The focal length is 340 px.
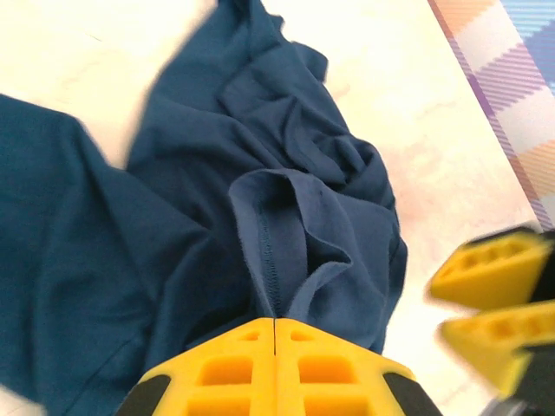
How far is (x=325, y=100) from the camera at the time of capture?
355mm

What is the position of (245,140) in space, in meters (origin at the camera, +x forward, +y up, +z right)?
(0.284, 0.057, -0.022)

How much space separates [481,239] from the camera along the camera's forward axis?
8.09 inches

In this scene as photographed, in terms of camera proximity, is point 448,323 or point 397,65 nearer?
point 448,323

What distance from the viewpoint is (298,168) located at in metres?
0.31

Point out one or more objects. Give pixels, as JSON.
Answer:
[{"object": "t-shirt", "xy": [269, 243]}]

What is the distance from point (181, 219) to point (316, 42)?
30.4 centimetres

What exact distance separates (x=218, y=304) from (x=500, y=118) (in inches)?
25.72

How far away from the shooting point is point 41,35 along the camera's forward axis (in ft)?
0.84

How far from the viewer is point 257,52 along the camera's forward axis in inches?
12.97

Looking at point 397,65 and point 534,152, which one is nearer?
point 397,65

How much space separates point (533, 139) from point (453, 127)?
207mm

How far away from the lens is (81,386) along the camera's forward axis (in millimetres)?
190

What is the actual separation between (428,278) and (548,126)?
1.385 feet

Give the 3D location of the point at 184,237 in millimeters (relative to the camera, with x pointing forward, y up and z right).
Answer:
(227, -19, -59)

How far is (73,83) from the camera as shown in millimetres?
255

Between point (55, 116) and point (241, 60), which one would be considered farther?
point (241, 60)

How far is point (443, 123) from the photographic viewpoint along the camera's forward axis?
50.6cm
